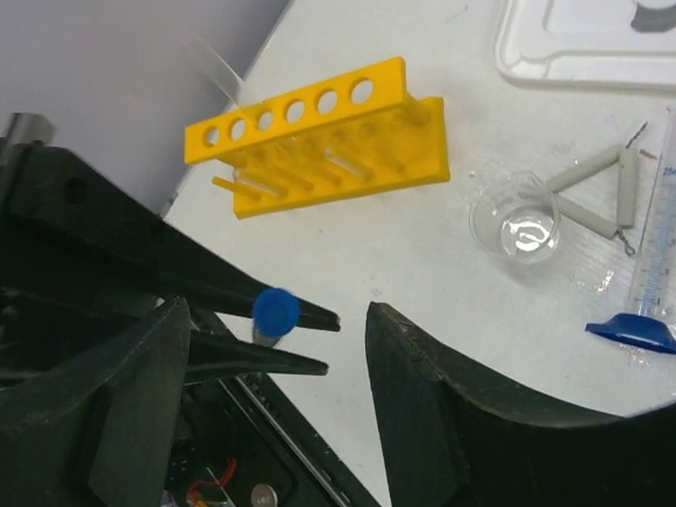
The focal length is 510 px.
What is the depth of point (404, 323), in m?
0.116
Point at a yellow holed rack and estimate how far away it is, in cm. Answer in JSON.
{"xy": [342, 140], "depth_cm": 43.5}
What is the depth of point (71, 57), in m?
0.499
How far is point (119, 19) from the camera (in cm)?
50.7
